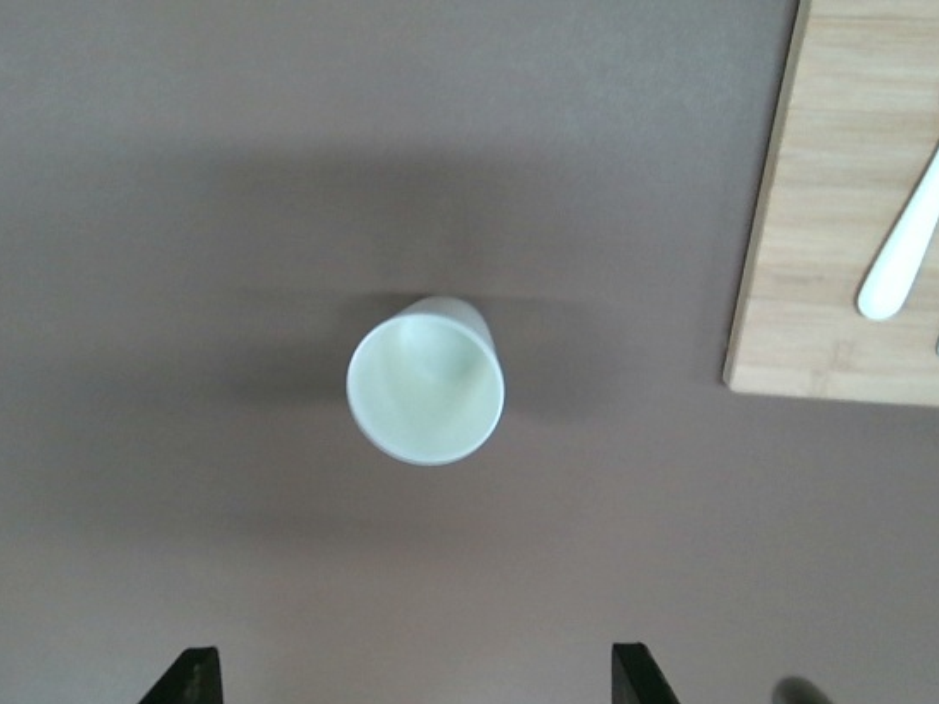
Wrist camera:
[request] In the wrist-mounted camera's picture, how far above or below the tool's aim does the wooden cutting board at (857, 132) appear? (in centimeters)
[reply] 17.7 cm up
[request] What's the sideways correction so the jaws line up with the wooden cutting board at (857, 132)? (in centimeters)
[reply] 20.5 cm right
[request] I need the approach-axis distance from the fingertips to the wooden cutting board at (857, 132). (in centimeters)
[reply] 17.4 cm
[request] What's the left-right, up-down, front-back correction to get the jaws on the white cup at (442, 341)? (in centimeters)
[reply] 0.3 cm right / 7.5 cm up / 23.3 cm forward
